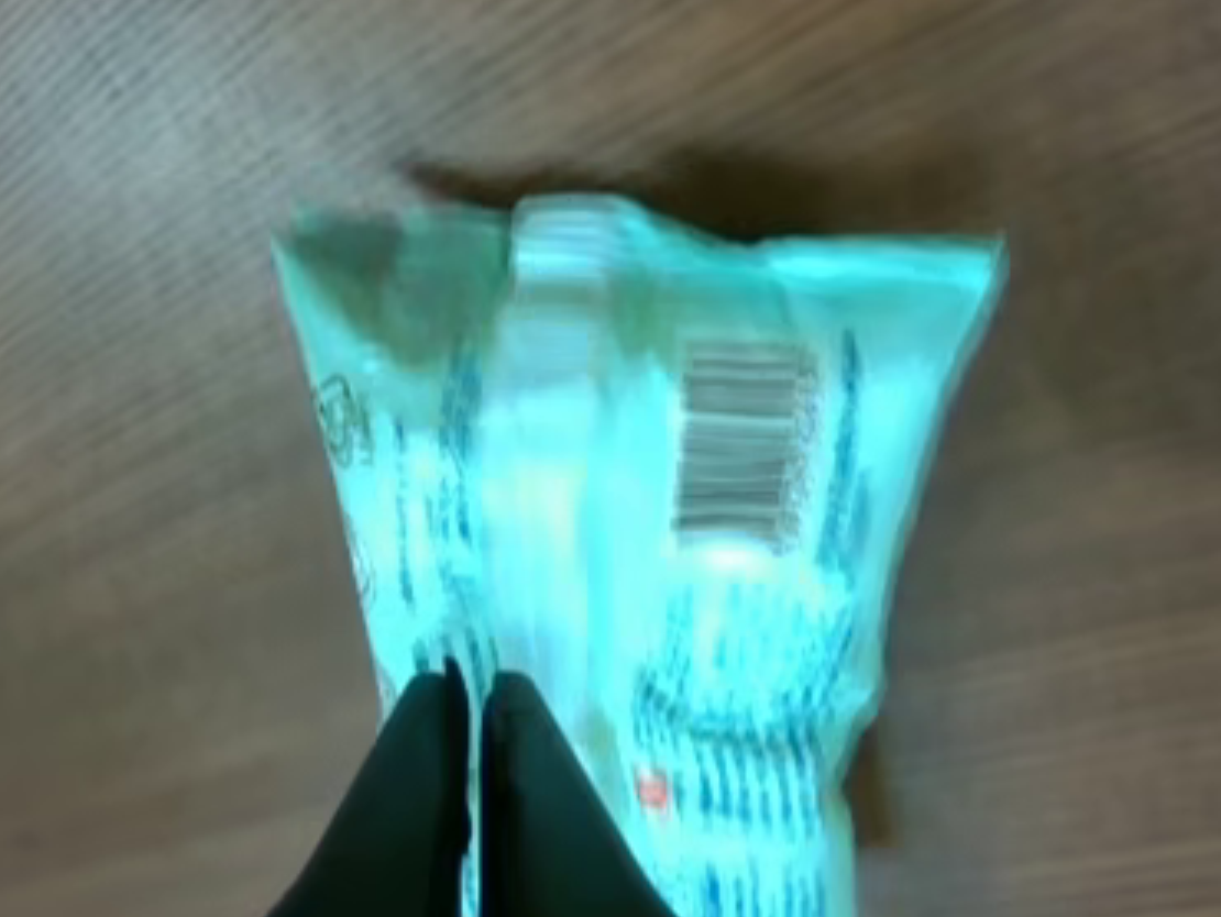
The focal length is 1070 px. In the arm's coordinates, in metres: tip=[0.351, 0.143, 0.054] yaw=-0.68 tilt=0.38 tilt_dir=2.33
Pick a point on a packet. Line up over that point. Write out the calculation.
Packet: pixel (631, 397)
Where the gripper would land: (575, 536)
Offset right in the picture ≈ 0.005 m
Offset up in the picture ≈ 0.017 m
Picture right, in the arm's axes = (cos(yaw), sin(yaw)) = (cos(-0.68), sin(-0.68)) = (0.778, -0.629)
Picture up, in the arm's axes = (-sin(yaw), cos(yaw)) = (0.629, 0.778)
Move = offset right × picture right + offset up × picture up = 0.005 × (0.778, -0.629) + 0.017 × (0.629, 0.778) = (0.015, 0.010) m
Target = tip + move = (0.351, 0.143) + (0.015, 0.010) = (0.366, 0.153) m
Distance to move = √(0.015² + 0.010²) = 0.018 m
Already lined up (within 0.02 m)? 0.018 < 0.02, so yes
